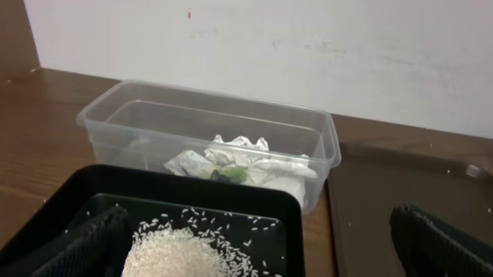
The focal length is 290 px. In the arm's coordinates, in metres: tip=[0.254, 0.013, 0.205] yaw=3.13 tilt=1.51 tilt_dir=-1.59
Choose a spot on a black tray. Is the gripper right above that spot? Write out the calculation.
Black tray: pixel (153, 193)
Where the gripper would land: below the image
Offset right in the image ≈ -0.105 m
Offset up in the image ≈ 0.203 m
Image right, in the arm's axes = (cos(yaw), sin(yaw)) = (cos(3.13), sin(3.13)) = (-1.000, 0.012)
Image up, in the arm's axes = (-sin(yaw), cos(yaw)) = (-0.012, -1.000)
Move = offset right × image right + offset up × image up = -0.105 × (-1.000, 0.012) + 0.203 × (-0.012, -1.000) = (0.103, -0.204) m
New position = tip + move = (0.254, 0.013) + (0.103, -0.204) = (0.357, -0.191) m
Length of the move = √(0.103² + (-0.204)²) = 0.229 m
Lined up (within 0.02 m)? 0.229 ≥ 0.02, so no
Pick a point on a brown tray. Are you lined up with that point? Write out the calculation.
Brown tray: pixel (381, 179)
Where the gripper would land: below the image
Offset right in the image ≈ 0.232 m
Offset up in the image ≈ 0.287 m
Image right, in the arm's axes = (cos(yaw), sin(yaw)) = (cos(3.13), sin(3.13)) = (-1.000, 0.012)
Image up, in the arm's axes = (-sin(yaw), cos(yaw)) = (-0.012, -1.000)
Move = offset right × image right + offset up × image up = 0.232 × (-1.000, 0.012) + 0.287 × (-0.012, -1.000) = (-0.235, -0.284) m
New position = tip + move = (0.254, 0.013) + (-0.235, -0.284) = (0.019, -0.271) m
Length of the move = √((-0.235)² + (-0.284)²) = 0.369 m
Lined up (within 0.02 m)? 0.369 ≥ 0.02, so no
